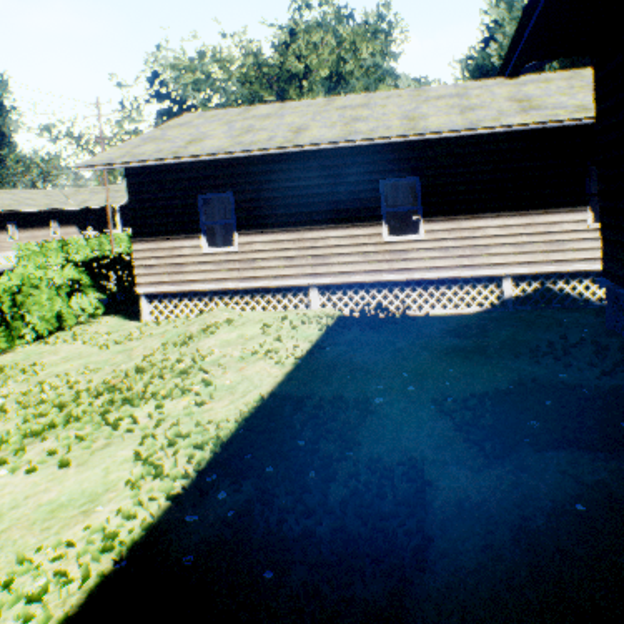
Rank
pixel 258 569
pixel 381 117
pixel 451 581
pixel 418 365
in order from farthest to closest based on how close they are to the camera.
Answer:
pixel 381 117 → pixel 418 365 → pixel 258 569 → pixel 451 581

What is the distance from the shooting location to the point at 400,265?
13.6m

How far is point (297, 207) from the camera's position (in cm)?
1391

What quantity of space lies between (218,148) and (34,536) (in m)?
10.4

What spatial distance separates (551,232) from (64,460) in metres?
11.3

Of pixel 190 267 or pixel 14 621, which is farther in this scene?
pixel 190 267

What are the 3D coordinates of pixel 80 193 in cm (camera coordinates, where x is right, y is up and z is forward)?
(-2401, 1264, 5680)

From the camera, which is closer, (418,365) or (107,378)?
(418,365)

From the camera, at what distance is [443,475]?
14.7 ft

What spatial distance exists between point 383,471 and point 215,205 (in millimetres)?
16764

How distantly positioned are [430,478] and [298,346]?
176 inches

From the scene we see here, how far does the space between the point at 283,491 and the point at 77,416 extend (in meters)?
3.14

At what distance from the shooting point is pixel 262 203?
1414 cm

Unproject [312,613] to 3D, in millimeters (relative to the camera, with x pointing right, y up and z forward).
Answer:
(19, -1614, 3204)

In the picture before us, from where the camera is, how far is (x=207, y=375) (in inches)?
304

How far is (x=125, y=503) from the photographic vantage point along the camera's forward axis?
4.69 meters

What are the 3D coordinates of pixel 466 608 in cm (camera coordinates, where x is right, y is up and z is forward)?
(86, -160, 313)

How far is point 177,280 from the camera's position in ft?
50.0

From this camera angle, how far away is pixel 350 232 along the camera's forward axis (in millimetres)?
13700

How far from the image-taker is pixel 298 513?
4.23 meters

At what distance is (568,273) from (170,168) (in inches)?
425

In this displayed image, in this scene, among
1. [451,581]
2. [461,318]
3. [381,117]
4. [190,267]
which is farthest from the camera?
[190,267]

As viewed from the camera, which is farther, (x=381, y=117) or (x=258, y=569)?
(x=381, y=117)
